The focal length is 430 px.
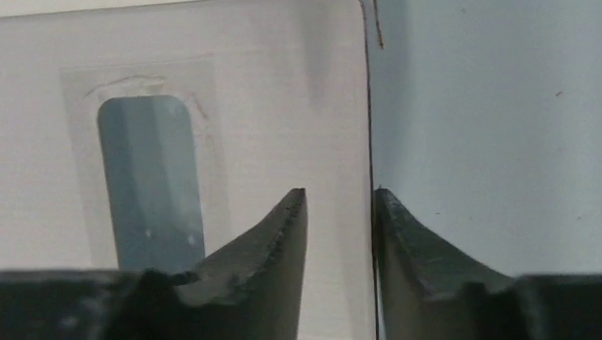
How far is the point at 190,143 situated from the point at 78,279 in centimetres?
19.8

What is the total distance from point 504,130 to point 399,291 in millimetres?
139

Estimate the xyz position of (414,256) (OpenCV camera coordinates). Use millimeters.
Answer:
(23, 17, 86)

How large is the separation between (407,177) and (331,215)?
4.3 cm

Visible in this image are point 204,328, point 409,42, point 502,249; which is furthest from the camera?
point 502,249

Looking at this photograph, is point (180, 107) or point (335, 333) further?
point (335, 333)

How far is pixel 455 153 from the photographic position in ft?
0.657

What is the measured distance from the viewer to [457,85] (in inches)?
7.48

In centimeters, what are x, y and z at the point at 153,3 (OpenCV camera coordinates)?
(-7.2, -8.2, 21.6)

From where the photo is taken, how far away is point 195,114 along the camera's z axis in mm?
220

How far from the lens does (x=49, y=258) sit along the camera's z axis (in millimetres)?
264

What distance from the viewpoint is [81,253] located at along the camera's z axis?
0.840 feet

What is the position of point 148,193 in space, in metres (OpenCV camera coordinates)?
(-0.082, 0.012, 0.244)

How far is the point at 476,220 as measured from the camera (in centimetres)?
20.8

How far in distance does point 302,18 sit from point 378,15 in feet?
0.113

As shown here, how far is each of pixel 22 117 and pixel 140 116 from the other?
0.232 feet

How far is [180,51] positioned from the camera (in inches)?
8.40

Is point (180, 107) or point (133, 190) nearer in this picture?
point (180, 107)

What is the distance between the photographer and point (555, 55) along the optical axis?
0.573 ft

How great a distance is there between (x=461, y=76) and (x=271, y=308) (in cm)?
15.2

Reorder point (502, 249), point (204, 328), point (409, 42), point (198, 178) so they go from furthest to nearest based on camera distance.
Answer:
1. point (198, 178)
2. point (502, 249)
3. point (409, 42)
4. point (204, 328)

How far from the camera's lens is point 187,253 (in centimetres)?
25.0
